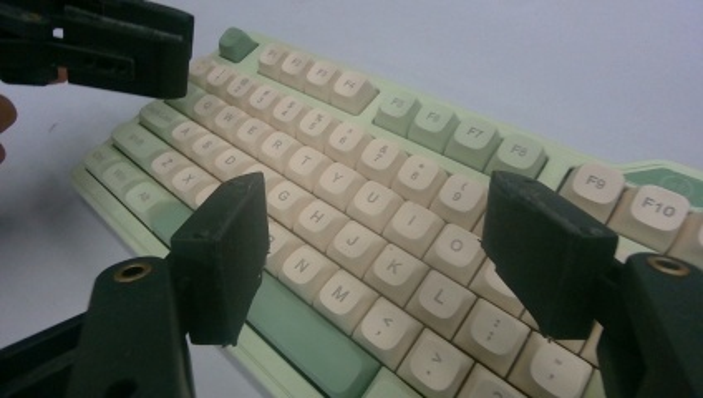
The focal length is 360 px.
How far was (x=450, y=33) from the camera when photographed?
0.831 ft

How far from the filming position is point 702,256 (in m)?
0.11

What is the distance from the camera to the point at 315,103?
0.611 feet

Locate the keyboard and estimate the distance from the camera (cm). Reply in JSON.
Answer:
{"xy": [365, 191], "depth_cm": 14.7}

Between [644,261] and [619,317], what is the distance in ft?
0.04

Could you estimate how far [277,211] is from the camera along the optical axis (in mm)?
151

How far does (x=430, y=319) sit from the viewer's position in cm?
11.8

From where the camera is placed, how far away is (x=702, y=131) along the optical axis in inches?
6.97

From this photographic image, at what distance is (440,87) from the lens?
224 mm

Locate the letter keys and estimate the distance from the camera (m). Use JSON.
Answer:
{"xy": [382, 241], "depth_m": 0.137}

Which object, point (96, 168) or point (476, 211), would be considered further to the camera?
point (96, 168)

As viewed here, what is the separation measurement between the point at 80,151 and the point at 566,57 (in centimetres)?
31.7

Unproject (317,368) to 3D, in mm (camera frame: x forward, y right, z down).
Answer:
(116, -11, 55)

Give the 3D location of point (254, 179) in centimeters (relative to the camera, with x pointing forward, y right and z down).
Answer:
(9.1, -2.4, -0.5)

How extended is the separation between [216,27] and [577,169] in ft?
0.98

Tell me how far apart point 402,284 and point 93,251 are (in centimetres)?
16.6

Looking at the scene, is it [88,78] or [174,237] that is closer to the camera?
[174,237]

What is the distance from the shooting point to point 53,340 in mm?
62

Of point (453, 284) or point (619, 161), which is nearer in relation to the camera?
point (453, 284)
